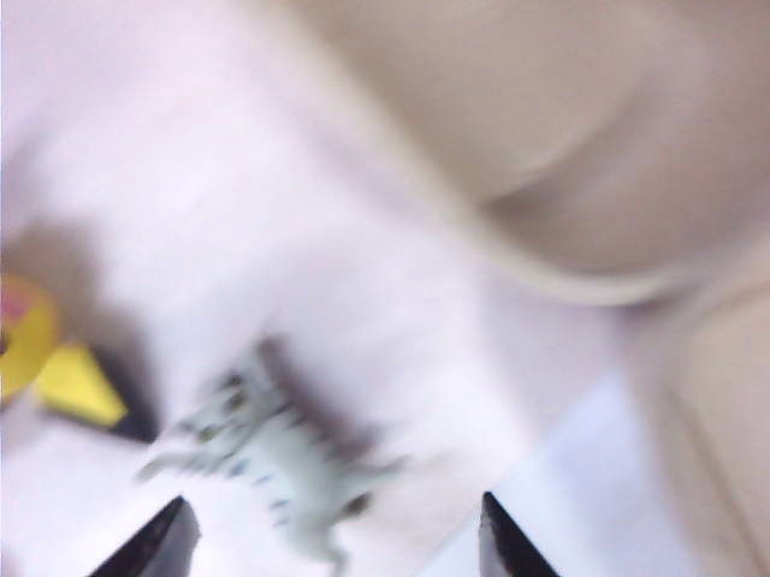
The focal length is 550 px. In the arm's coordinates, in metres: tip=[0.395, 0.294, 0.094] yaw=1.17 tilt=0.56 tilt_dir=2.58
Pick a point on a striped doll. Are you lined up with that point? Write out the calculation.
Striped doll: at (283, 462)
Going straight down, the gripper lands at: (342, 418)
Gap right in the picture ≈ -0.016 m
Gap up in the picture ≈ -0.012 m
Picture right, in the arm's axes = (cos(yaw), sin(yaw)) = (cos(1.17), sin(1.17)) = (0.390, 0.921)
Picture up, in the arm's axes = (-sin(yaw), cos(yaw)) = (-0.921, 0.390)
Move = gap right × picture right + gap up × picture up = -0.016 × (0.390, 0.921) + (-0.012) × (-0.921, 0.390) = (0.005, -0.019) m
Goal = tip + move = (0.395, 0.294) + (0.005, -0.019) = (0.400, 0.275) m
Length of the move = √(0.005² + (-0.019)²) = 0.01965 m
Lined up (within 0.02 m)? 0.01965 < 0.02, so yes
